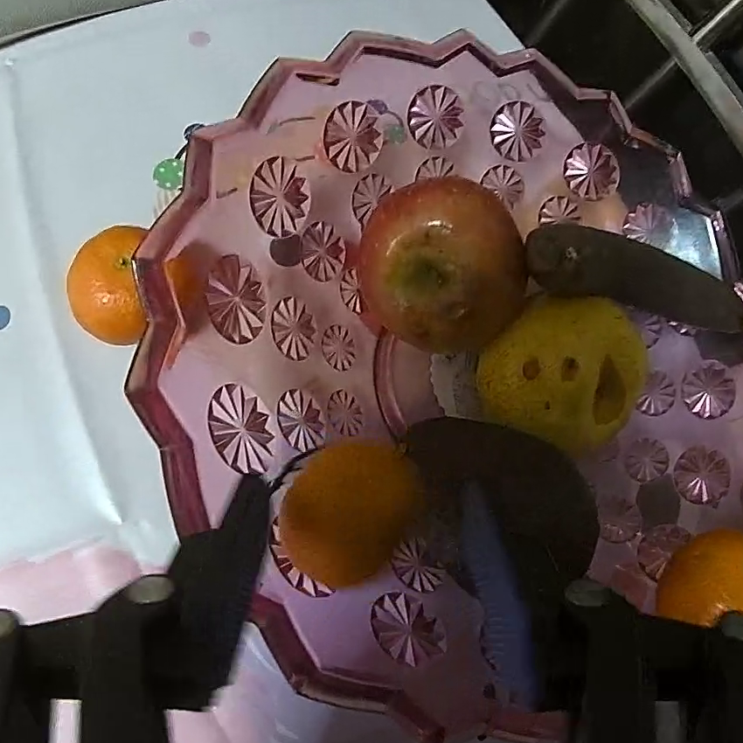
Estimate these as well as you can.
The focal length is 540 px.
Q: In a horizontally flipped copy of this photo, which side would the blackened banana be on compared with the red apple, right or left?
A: left
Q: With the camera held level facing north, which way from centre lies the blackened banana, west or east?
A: east
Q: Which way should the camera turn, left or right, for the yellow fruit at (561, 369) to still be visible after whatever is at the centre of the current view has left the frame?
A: right
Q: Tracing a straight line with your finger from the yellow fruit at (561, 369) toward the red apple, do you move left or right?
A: left
